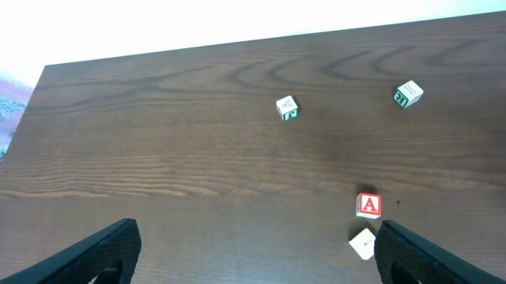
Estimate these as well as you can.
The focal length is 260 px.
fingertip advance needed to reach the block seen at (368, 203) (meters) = 0.225
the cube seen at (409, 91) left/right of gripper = right
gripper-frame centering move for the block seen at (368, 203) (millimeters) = 165 to the right, 173 down
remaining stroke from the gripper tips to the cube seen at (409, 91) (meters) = 0.355
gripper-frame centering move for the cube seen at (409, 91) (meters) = 0.262 to the right, 0.041 down
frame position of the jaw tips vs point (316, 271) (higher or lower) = higher
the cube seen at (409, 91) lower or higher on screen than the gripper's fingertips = higher
